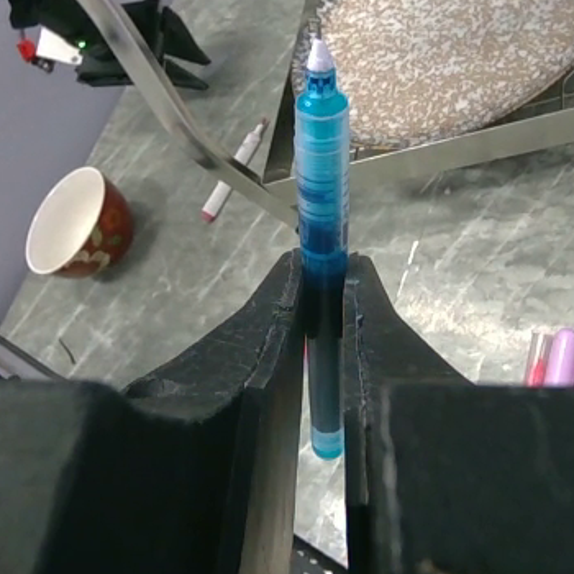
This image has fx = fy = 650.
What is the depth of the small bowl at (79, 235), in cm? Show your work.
Real size: about 11.1 cm
Edges: (37, 272), (119, 190)
Size in the image = sqrt((119 - 37)^2 + (272 - 190)^2) = 116 px
Depth = focal length * real size / size in the image = 650 * 11.1 / 116 = 62.2 cm
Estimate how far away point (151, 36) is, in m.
0.633
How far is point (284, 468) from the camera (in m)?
0.081
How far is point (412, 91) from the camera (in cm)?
46.7
